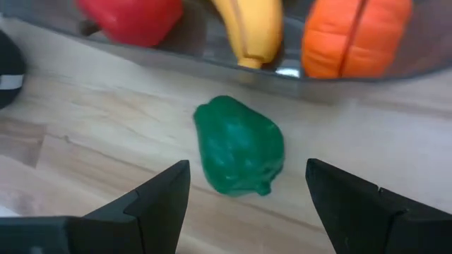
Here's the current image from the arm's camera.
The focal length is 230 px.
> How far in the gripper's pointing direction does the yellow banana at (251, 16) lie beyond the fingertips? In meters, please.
about 0.034 m
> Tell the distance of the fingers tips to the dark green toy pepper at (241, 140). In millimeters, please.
about 14 mm
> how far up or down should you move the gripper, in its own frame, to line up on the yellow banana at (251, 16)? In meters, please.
0.068 m up
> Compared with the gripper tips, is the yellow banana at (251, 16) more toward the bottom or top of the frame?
top
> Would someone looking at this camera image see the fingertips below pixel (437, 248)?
no
